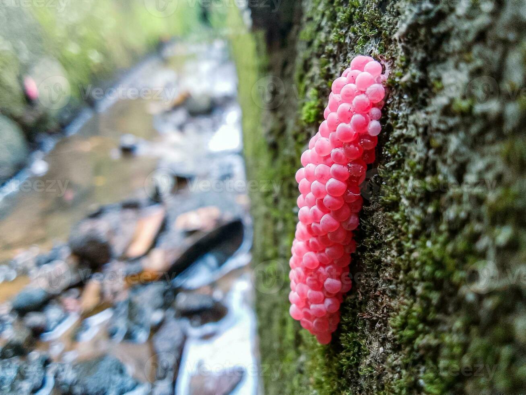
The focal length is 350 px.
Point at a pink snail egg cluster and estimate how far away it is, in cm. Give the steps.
Pixel: (333, 196)
Edges: (308, 329), (360, 55)
Span in the image = sqrt((360 - 308)**2 + (329 - 55)**2) = 279 px
Actual span ~ 4.6 cm
Distance from the camera = focal length * actual span / span in the image = 350 * 4.6 / 279 = 5.8 cm
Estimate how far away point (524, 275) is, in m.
0.041
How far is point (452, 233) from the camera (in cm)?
4.7
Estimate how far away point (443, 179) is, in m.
0.049
